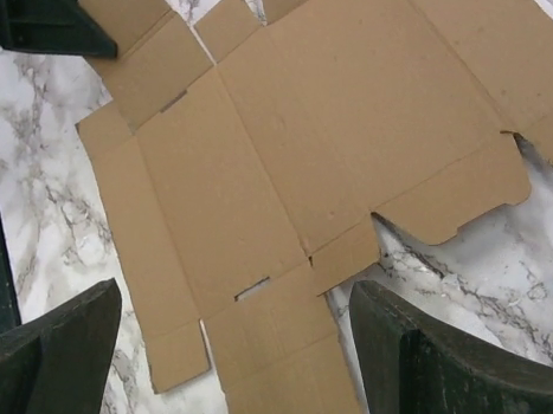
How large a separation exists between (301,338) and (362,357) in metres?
0.160

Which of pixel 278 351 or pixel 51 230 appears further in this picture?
pixel 51 230

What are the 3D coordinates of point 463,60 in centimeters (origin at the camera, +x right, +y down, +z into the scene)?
(11.9, -9.3, 30.5)

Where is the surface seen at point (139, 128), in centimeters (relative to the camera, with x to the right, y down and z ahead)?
(-12.2, -7.0, 41.3)

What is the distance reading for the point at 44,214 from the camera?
447 millimetres

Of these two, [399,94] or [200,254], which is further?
[200,254]

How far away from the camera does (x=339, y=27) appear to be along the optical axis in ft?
1.152

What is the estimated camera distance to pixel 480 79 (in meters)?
0.297

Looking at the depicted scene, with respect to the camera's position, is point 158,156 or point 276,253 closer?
point 276,253

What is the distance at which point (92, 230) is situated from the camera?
0.410 metres

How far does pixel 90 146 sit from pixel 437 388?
1.389 ft

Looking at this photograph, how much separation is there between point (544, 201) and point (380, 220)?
0.091m

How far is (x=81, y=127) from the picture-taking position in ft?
1.502

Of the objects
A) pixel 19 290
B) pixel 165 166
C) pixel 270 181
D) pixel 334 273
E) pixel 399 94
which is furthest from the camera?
pixel 19 290

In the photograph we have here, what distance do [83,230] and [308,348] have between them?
24.3 cm

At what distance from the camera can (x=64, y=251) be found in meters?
0.414

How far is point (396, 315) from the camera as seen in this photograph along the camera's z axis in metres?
0.110

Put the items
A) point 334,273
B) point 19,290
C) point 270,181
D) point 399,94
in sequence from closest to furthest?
point 334,273, point 399,94, point 270,181, point 19,290

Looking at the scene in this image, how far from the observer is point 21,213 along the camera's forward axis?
0.463 meters

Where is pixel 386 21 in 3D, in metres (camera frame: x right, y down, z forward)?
(0.077, -0.130, 0.337)

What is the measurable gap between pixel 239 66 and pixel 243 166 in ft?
0.281

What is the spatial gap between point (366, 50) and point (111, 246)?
0.839 ft

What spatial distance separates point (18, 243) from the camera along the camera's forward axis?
1.465 feet
